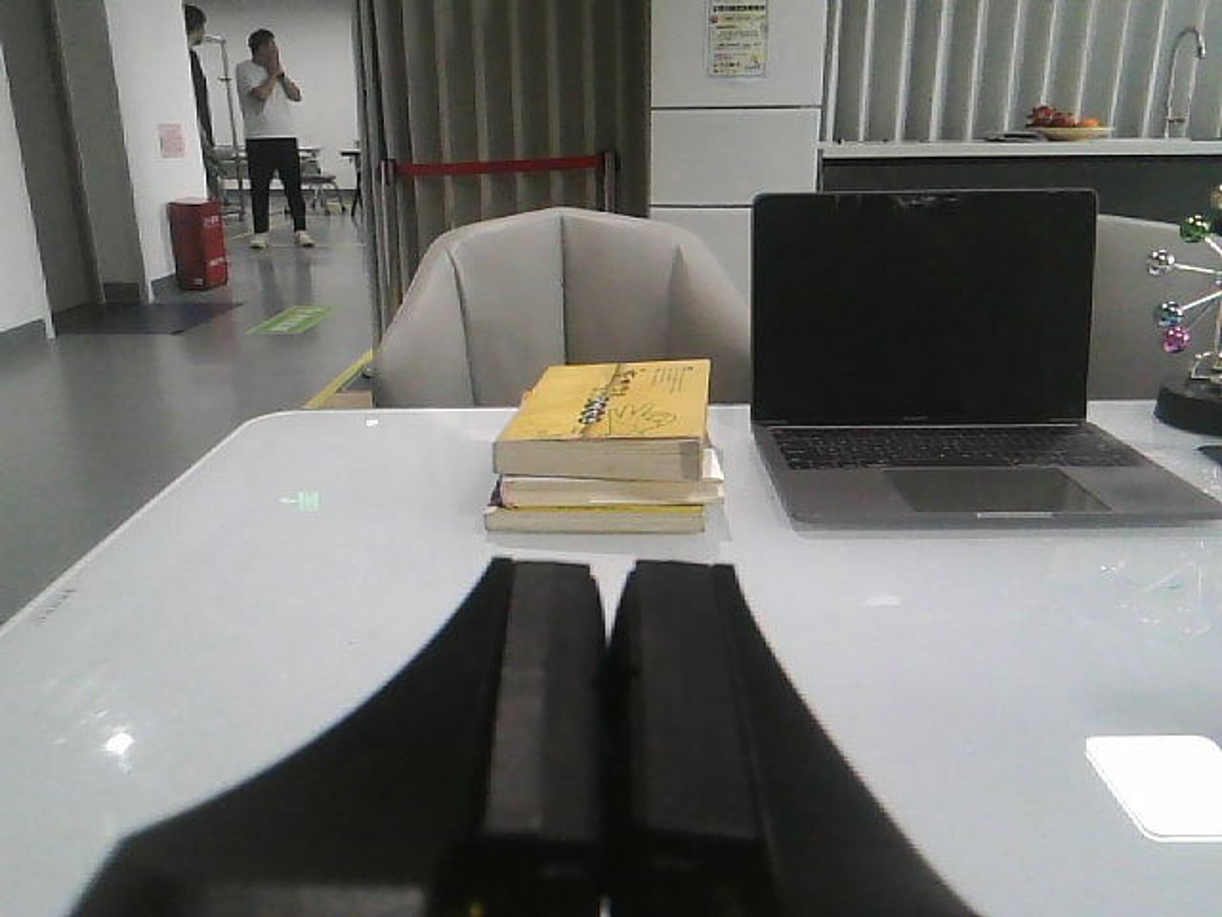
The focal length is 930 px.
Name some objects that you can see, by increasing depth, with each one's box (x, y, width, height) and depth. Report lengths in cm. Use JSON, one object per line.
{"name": "yellow book", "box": [483, 487, 222, 46], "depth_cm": 64.7}
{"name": "yellow book", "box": [495, 359, 215, 122], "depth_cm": 67.3}
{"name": "colorful ball ornament", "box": [1153, 300, 31, 29], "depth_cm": 82.7}
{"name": "gray laptop", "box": [752, 189, 470, 336], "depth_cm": 83.7}
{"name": "colorful ball ornament", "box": [1146, 248, 30, 29], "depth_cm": 83.8}
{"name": "colorful ball ornament", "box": [1163, 325, 28, 28], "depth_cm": 85.2}
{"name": "beige armchair", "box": [1088, 214, 132, 185], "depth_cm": 108.4}
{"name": "beige armchair", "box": [374, 208, 376, 199], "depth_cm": 117.2}

